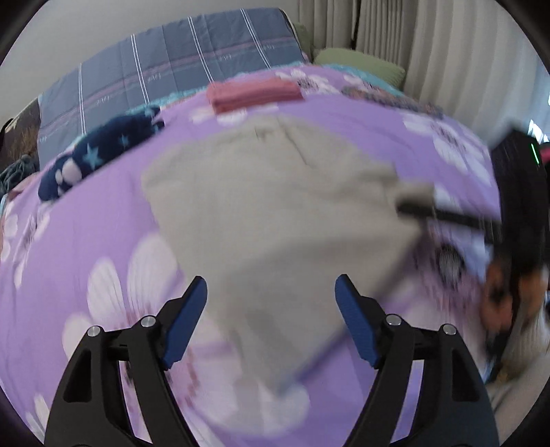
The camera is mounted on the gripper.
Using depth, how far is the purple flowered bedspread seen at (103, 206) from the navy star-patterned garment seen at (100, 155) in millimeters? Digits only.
181
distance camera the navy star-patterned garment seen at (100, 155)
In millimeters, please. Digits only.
310
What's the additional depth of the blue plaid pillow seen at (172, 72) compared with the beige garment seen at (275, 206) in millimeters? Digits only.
474
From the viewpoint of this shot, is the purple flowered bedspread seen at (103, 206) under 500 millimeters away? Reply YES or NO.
YES
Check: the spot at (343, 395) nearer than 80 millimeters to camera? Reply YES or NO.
NO
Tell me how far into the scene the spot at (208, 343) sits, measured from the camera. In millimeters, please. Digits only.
139
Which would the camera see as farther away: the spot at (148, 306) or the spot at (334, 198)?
spot at (334, 198)
